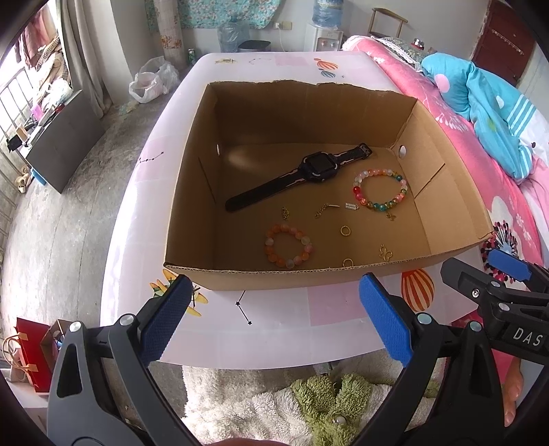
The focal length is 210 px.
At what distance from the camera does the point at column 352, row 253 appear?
Approximately 24.0 centimeters.

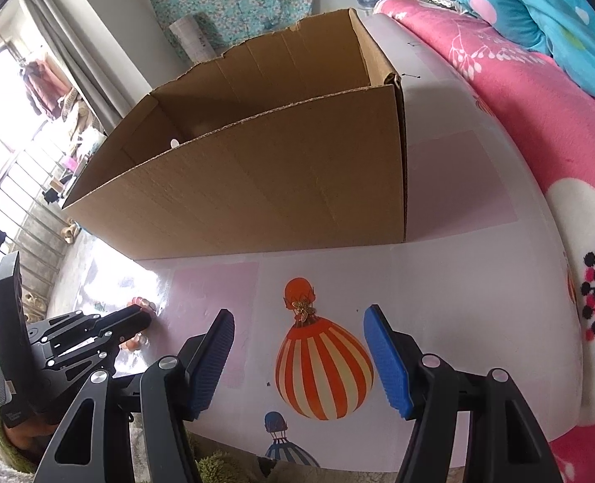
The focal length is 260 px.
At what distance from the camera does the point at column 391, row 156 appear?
Approximately 10.3 centimeters.

